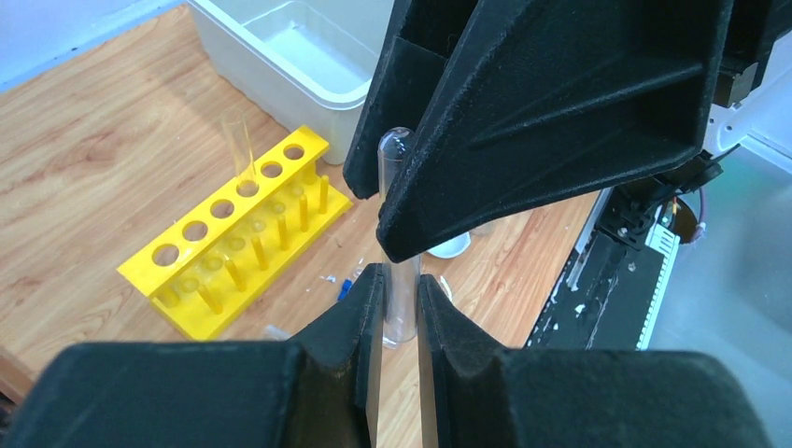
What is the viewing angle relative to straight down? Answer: 30 degrees
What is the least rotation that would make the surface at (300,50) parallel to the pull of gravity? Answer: 89 degrees
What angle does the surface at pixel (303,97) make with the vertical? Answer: 11 degrees
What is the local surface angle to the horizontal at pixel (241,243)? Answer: 5 degrees
